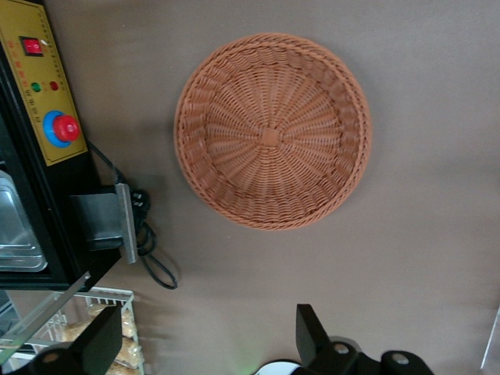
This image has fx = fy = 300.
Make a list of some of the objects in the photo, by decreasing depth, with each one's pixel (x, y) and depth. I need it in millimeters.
white wire basket: [51, 333], 739 mm
round wicker basket: [273, 131], 491 mm
black yellow control box: [27, 41], 439 mm

